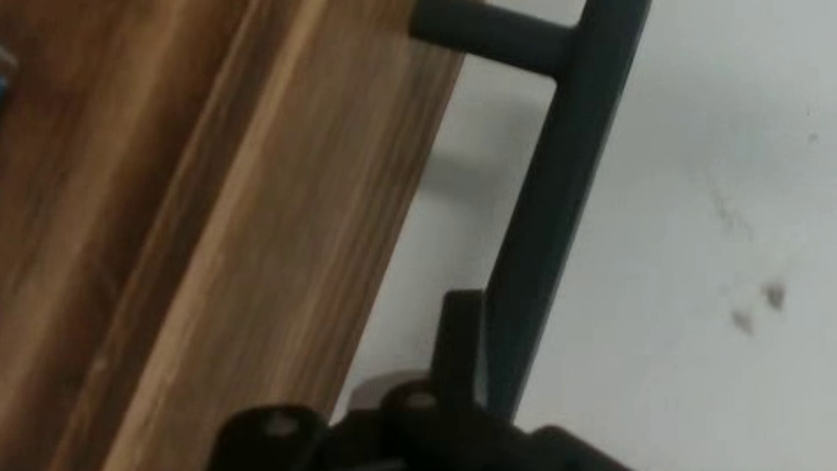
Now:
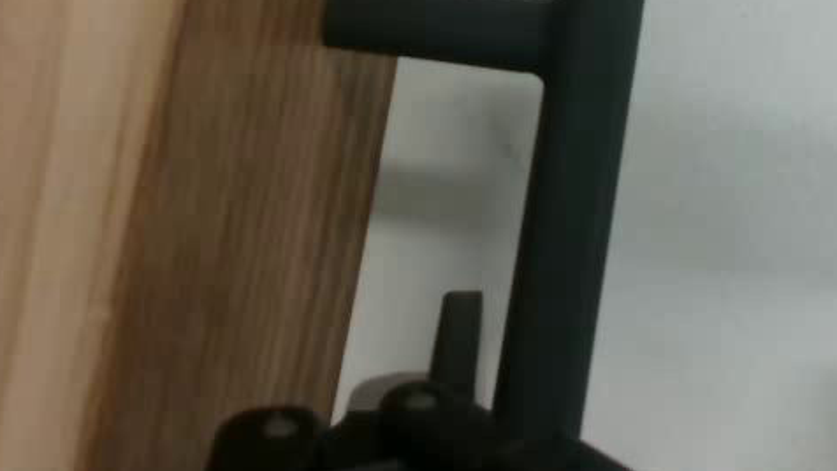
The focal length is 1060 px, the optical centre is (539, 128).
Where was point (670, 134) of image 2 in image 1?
out of view
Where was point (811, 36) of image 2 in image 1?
out of view
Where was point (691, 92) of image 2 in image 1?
out of view
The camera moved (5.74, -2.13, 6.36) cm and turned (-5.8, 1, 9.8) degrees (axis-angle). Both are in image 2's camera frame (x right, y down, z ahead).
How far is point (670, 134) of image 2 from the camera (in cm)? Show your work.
Match in image 1: out of view, so can't triangulate
Depth ≈ 25.1 cm
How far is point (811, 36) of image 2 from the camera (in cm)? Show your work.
Match in image 1: out of view, so can't triangulate
Depth ≈ 25.1 cm
